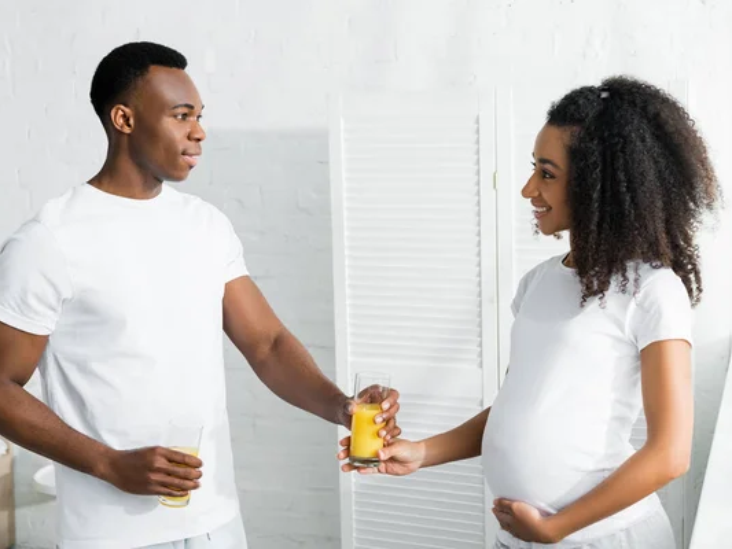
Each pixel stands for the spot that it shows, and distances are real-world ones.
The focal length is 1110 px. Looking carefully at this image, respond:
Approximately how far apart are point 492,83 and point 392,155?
0.53 metres

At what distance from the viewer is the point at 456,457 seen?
6.80 feet

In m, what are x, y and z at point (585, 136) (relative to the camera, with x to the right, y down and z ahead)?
(0.36, -0.23, 1.82)

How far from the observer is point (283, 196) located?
11.9ft

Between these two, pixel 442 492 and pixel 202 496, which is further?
pixel 442 492

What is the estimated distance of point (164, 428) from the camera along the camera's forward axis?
2051mm

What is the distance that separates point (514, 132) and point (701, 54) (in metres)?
0.68

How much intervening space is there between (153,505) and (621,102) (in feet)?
3.59

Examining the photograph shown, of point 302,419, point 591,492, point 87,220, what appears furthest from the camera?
point 302,419

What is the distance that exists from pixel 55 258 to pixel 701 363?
6.51 ft

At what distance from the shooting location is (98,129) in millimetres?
3837

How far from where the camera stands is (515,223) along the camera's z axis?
2926mm

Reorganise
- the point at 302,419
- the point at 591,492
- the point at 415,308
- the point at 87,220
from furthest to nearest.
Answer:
the point at 302,419 > the point at 415,308 > the point at 87,220 > the point at 591,492

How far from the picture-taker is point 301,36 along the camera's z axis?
140 inches

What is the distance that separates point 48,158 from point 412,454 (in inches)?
91.9

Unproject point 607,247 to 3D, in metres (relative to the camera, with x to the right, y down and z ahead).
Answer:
(0.39, -0.04, 1.77)

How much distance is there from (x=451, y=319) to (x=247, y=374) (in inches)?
39.5

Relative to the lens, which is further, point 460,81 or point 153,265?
point 460,81

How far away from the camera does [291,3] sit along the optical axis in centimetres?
356

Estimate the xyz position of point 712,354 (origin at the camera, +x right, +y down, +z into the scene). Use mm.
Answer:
(1008, 234, 3221)

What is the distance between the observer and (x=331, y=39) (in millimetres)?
3524

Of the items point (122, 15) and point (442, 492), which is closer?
point (442, 492)

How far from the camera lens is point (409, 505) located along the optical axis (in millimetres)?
3146
